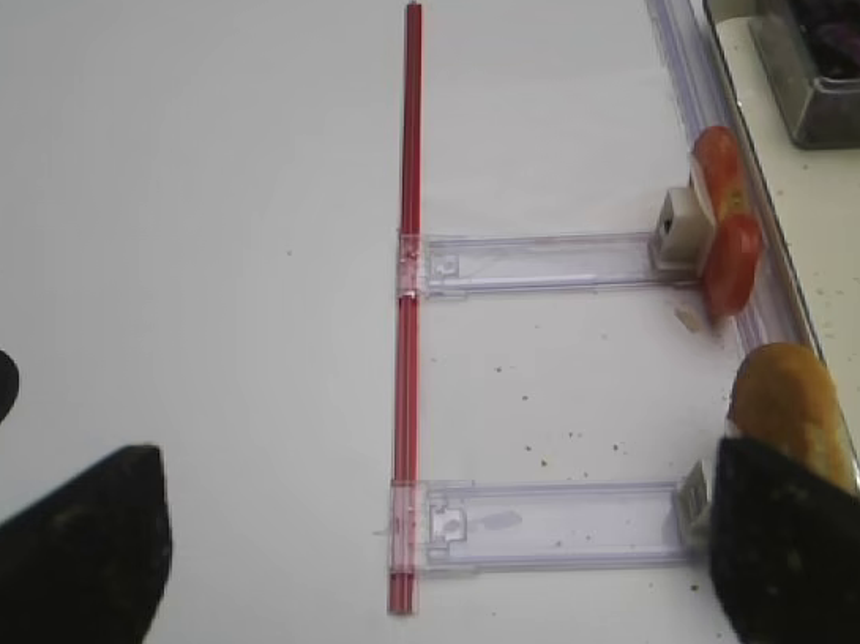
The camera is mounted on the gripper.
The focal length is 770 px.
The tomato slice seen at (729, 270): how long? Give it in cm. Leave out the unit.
4.9
